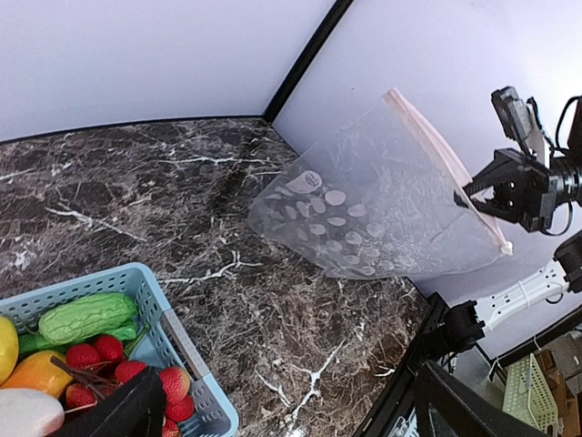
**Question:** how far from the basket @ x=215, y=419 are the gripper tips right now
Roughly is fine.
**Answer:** approximately 25 centimeters

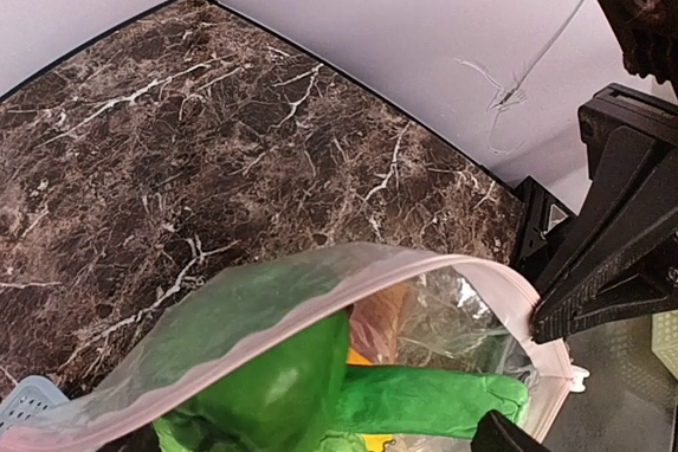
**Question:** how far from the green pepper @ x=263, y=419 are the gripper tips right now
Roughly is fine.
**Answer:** approximately 3 centimeters

